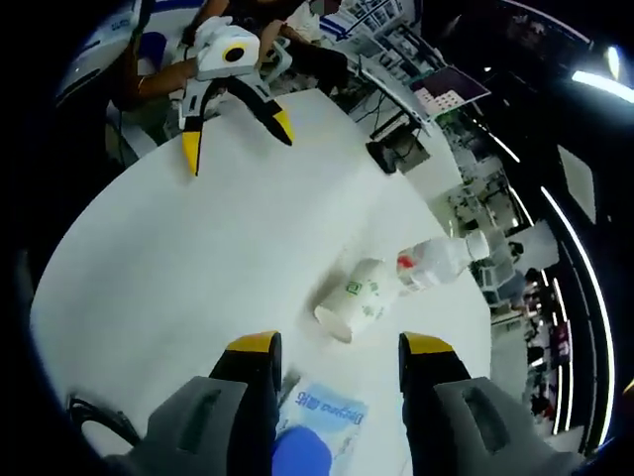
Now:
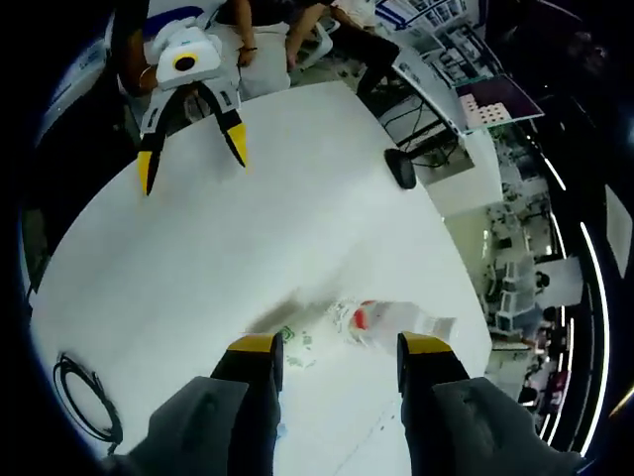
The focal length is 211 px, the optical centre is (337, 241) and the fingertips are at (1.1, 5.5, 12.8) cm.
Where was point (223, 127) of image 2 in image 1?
[261, 116]
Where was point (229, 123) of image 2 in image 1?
[270, 111]
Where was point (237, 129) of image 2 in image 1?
[279, 115]
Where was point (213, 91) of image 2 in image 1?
[249, 85]
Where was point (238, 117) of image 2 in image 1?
[277, 106]
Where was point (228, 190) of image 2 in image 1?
[257, 178]
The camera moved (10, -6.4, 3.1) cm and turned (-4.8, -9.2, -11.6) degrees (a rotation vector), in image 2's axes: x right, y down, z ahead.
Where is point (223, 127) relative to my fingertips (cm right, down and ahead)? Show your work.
Match in image 1: (261, 116)
Lens distortion: too large to triangulate
Depth by eye ≈ 17.6 cm
Right of the camera ≈ -12.2 cm
Down from the camera ≈ -12.2 cm
Offset = (right, down, depth) - fingertips = (-12.2, -12.2, 17.6) - (1.1, 5.5, 12.8) = (-13.3, -17.7, 4.8) cm
Between the fingers? no
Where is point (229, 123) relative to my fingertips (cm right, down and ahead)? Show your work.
Match in image 1: (270, 111)
Lens distortion: too large to triangulate
Depth by eye ≈ 17.6 cm
Right of the camera ≈ -11.5 cm
Down from the camera ≈ -12.6 cm
Offset = (right, down, depth) - fingertips = (-11.5, -12.6, 17.6) - (1.1, 5.5, 12.8) = (-12.6, -18.1, 4.8) cm
Between the fingers? no
